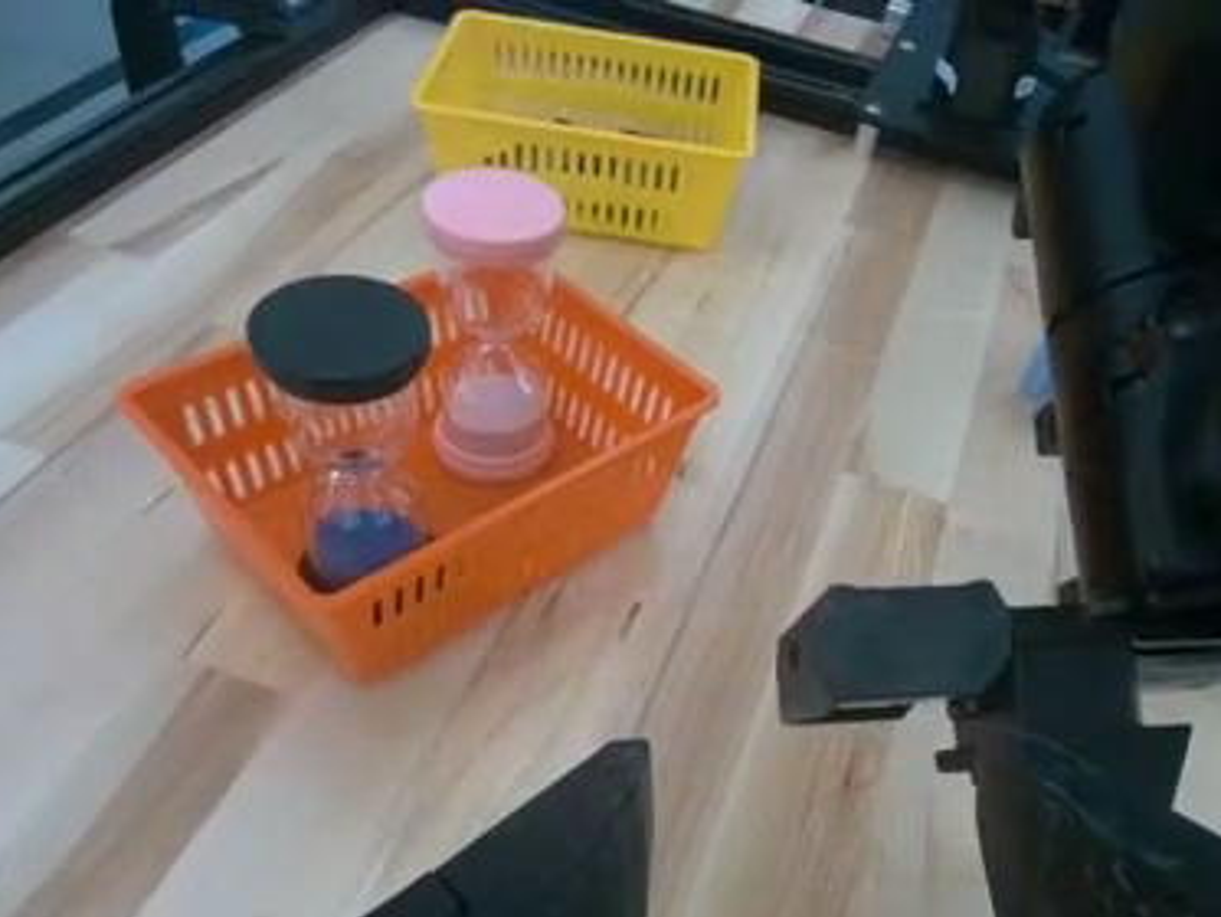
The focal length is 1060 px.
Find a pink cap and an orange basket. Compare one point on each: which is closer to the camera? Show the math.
Pink cap: at (495, 211), depth ≈ 32.6 cm
Orange basket: at (633, 397), depth ≈ 37.5 cm
Comparison: 32.6 < 37.5
Closer: pink cap
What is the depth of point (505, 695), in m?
0.329
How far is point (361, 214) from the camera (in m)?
0.495
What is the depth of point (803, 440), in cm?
43.2
